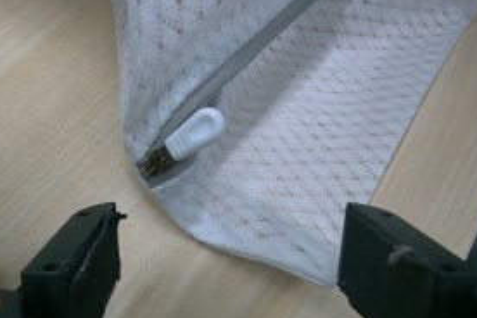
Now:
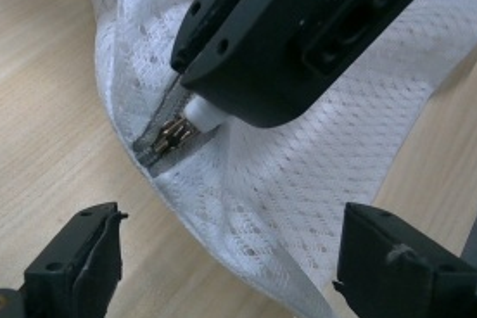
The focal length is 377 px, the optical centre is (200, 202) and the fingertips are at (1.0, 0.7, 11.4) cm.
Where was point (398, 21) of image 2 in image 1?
out of view
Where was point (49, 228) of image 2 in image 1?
[83, 189]
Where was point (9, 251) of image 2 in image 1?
[48, 211]
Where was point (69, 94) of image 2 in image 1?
[92, 60]
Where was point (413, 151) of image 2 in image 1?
[443, 91]
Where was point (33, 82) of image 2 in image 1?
[57, 51]
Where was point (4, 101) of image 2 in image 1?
[31, 71]
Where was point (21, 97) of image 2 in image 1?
[47, 67]
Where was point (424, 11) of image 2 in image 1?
out of view
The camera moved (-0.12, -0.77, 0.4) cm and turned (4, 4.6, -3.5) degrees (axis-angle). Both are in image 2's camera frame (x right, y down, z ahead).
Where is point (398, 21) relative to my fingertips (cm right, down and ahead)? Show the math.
Same point in image 1: out of view, so can't triangulate
Estimated depth ≈ 19.9 cm
Right of the camera ≈ 10.6 cm
Down from the camera ≈ -9.7 cm
Offset = (right, down, depth) - fingertips = (10.6, -9.7, 19.9) - (1.0, 0.7, 11.4) = (9.6, -10.4, 8.5) cm
If I closed now, would that point be between the fingertips? no
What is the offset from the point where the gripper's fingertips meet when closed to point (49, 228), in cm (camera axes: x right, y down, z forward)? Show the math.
Same point in image 1: (83, 189)
Lens distortion: small
Without the rotation = (83, 189) rotated by (-4, -4.6, 3.5) degrees = (49, 207)
Parallax in y = 207 - 228 = -21 px
Pixels from centre = 207 - 202 = 5 px
Depth = (focal length × move down - pixels from centre × move ahead) / parallax = (377 × (-0.77) - 5 × 0.4) / (-21) = (-290.29 - 2) / (-21) = -292.29 / (-21) = 13.9 cm
Right of the camera = (x - centre x) × depth / focal length = (49 - 200) × 13.9 / 377 = -5.6 cm
Down from the camera = (y - centre y) × depth / focal length = (228 - 202) × 13.9 / 377 = 1.0 cm
Offset = (right, down, depth) - fingertips = (-5.6, 1.0, 13.9) - (1.0, 0.7, 11.4) = (-6.6, 0.3, 2.5) cm
If I closed now, would that point be between the fingertips? no
